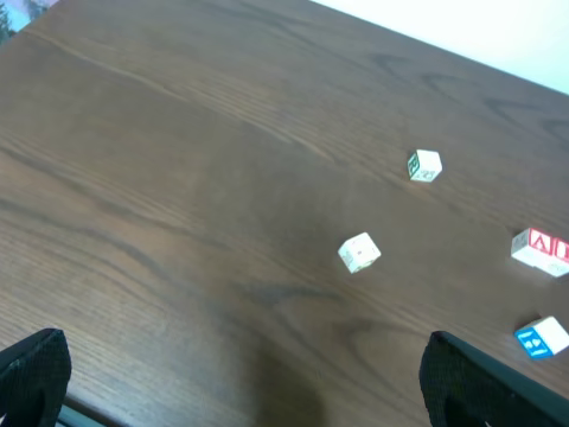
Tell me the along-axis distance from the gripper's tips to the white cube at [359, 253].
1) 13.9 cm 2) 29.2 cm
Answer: 2) 29.2 cm
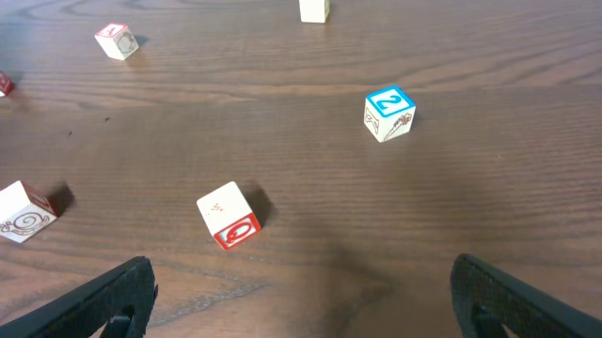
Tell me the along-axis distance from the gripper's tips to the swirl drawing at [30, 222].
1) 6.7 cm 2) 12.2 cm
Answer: 2) 12.2 cm
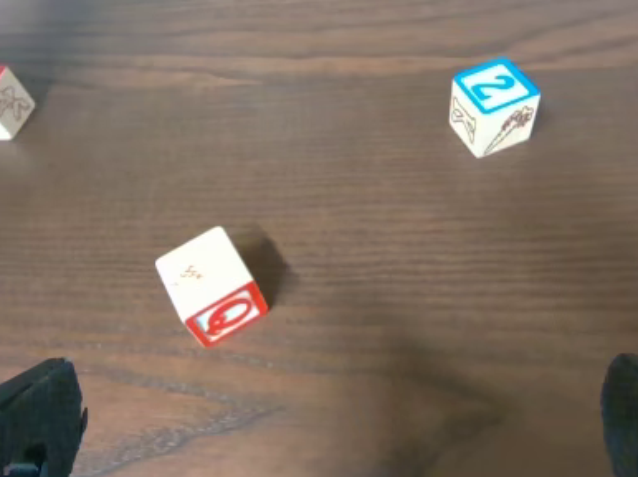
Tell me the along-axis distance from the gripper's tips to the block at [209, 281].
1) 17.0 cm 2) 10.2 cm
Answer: 2) 10.2 cm
